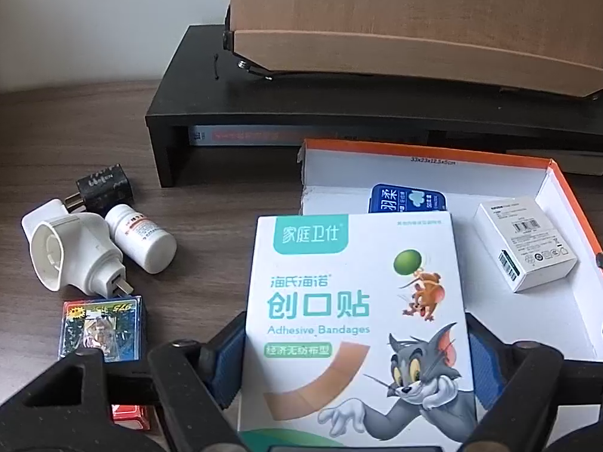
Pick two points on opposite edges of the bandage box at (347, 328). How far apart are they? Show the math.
Actual size ≈ 6.6 cm
Endpoints: (246, 322), (468, 337)
Size in pixels = √((468 - 246)² + (337 - 322)²) = 223 px
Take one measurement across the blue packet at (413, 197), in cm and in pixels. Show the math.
Actual size ≈ 5.9 cm
Endpoints: (369, 198), (444, 197)
Size in pixels = √((444 - 369)² + (198 - 197)²) = 75 px
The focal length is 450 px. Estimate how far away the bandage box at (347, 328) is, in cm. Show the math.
Depth = focal length · actual size / size in pixels = 450 · 6.6 / 223 = 13.3 cm
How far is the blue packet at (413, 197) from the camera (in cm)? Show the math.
Depth = focal length · actual size / size in pixels = 450 · 5.9 / 75 = 35.4 cm
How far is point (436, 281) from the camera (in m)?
0.136
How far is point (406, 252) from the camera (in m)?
0.142
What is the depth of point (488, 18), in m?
0.374
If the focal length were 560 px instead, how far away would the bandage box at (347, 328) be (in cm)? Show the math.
Depth = focal length · actual size / size in pixels = 560 · 6.6 / 223 = 16.6 cm
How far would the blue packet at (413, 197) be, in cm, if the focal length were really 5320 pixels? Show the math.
Depth = focal length · actual size / size in pixels = 5320 · 5.9 / 75 = 418.5 cm
